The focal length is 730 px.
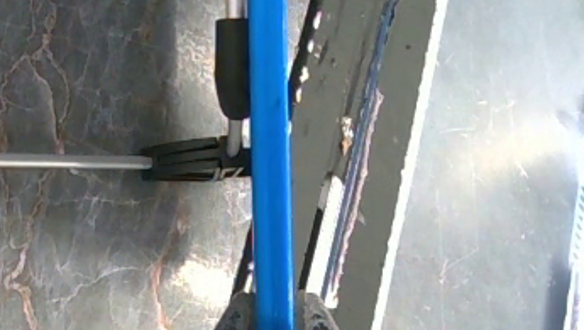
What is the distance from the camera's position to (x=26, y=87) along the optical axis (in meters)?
0.258

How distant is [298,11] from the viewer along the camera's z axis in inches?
15.40

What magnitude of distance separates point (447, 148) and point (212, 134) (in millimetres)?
242

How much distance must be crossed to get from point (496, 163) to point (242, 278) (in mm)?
314

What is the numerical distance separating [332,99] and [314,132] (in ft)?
0.088

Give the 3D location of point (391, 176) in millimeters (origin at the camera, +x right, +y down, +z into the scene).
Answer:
(62, 8, 457)

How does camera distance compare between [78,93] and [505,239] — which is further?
[505,239]

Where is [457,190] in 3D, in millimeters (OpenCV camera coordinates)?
(121, 19, 535)

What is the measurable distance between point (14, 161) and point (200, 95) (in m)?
0.100

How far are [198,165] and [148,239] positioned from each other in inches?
1.46

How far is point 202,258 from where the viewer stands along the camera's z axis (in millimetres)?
323

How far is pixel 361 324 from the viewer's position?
0.423 meters

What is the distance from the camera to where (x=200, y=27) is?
1.081 feet

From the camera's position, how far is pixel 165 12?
0.312 m

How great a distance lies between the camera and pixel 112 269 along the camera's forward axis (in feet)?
0.931

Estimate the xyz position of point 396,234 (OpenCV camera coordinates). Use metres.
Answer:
(0.066, 0.044, 0.459)

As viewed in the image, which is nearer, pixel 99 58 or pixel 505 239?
pixel 99 58

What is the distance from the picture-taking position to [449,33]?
0.529m

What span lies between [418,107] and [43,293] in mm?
301

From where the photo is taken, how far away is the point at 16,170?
9.97 inches
